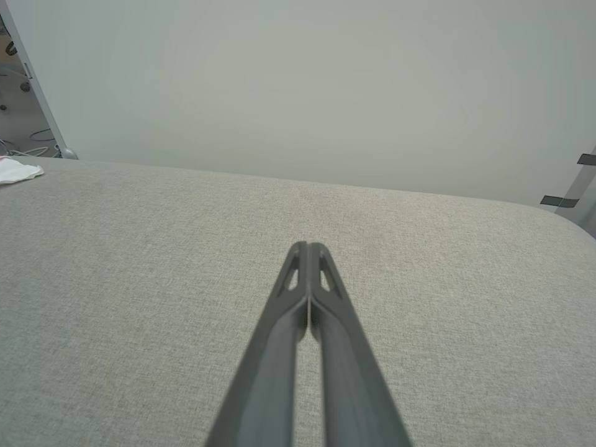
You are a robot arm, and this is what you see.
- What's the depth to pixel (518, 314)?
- ~271 millimeters
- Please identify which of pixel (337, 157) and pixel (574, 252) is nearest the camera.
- pixel (574, 252)
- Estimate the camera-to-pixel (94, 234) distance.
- ~328 millimeters
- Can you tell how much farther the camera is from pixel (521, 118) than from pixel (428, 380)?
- ~298 millimeters
